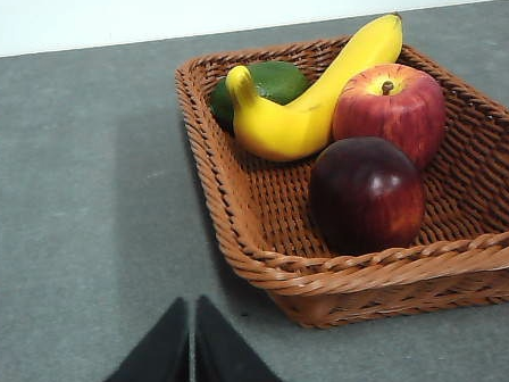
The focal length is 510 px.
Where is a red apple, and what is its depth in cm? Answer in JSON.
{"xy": [392, 102], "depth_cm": 31.7}
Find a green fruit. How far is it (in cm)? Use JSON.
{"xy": [281, 82], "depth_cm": 40.5}
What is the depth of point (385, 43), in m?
0.396
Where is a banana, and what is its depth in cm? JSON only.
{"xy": [276, 131], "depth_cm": 34.2}
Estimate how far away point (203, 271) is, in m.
0.307
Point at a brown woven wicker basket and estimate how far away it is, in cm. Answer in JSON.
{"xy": [477, 252], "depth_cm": 21.4}
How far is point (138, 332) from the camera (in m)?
0.272
